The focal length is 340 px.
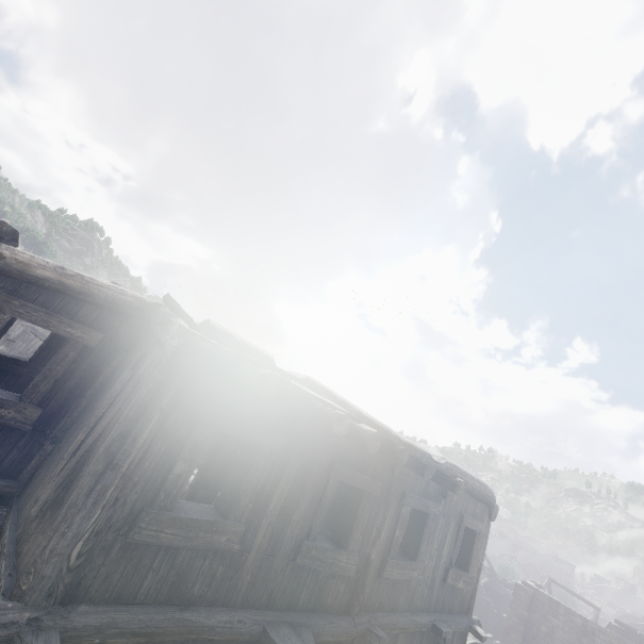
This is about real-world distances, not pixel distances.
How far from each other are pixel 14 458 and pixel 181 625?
3.13m

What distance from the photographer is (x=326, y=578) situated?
16.9 ft

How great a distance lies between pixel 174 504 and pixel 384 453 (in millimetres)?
2508

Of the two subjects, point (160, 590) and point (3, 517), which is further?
point (3, 517)

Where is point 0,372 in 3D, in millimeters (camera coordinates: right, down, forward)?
(-7228, 1152, 7806)

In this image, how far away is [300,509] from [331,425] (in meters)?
2.06

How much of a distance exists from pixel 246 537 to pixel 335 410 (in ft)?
6.98

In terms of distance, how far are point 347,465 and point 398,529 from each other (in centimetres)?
191

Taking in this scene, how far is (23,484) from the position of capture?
4.53 meters

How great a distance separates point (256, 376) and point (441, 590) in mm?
7374

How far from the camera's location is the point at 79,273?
508 cm

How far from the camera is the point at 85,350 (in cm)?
514

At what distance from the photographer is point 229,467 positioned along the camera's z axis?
20.7 ft

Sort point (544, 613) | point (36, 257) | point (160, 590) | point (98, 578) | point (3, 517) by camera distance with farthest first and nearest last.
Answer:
point (544, 613) > point (36, 257) > point (3, 517) > point (160, 590) > point (98, 578)

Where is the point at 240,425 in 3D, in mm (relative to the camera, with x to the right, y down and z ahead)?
(-1000, 1276, 4175)

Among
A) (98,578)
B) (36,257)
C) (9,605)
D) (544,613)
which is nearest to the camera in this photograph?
(9,605)

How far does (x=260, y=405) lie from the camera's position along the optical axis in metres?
4.44

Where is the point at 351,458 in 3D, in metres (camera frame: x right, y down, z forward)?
(0.49, 2.26, 5.57)

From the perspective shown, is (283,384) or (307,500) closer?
(283,384)

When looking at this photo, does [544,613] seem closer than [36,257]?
No

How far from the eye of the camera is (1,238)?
4633 millimetres

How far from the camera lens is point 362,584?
5573 mm

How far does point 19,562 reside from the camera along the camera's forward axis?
3349mm
